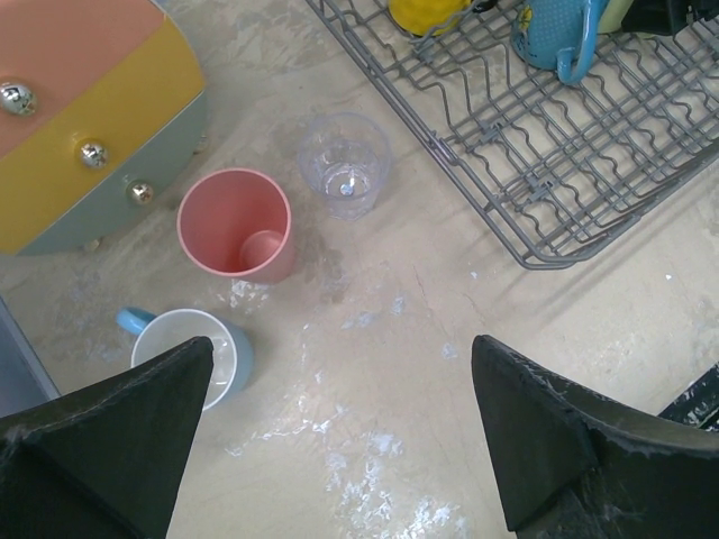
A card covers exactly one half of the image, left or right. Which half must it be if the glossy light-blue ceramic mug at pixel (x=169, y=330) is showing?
Right.
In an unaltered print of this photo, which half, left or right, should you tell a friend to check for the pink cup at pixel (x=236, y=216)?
Left.
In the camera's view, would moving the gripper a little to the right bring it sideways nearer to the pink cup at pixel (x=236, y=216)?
No.
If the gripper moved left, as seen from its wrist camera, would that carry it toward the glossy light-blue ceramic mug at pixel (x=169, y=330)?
Yes.
